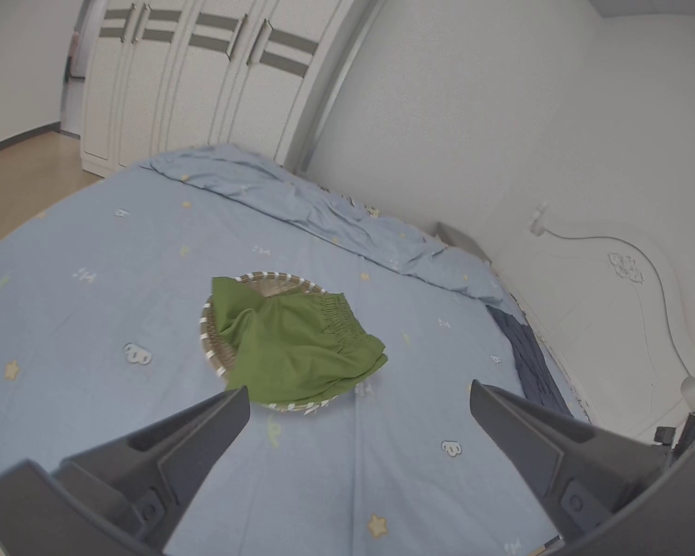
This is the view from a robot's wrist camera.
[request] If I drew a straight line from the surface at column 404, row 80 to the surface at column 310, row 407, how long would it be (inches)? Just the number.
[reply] 72.4
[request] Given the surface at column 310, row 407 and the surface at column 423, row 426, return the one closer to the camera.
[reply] surface at column 310, row 407
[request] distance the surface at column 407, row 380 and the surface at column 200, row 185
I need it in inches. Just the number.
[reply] 35.3
